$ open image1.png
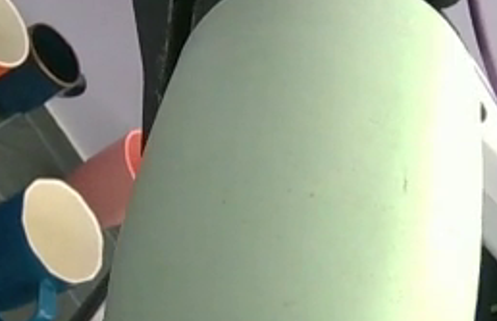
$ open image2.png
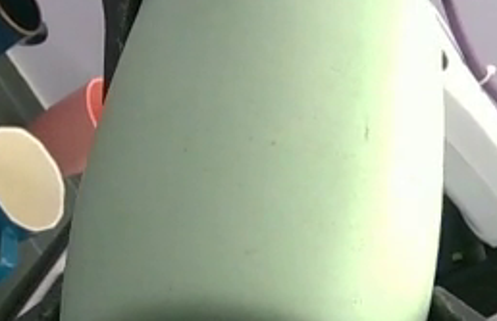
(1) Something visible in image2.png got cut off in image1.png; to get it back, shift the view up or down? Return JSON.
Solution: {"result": "down"}
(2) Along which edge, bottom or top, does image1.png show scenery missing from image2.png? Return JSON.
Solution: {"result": "top"}
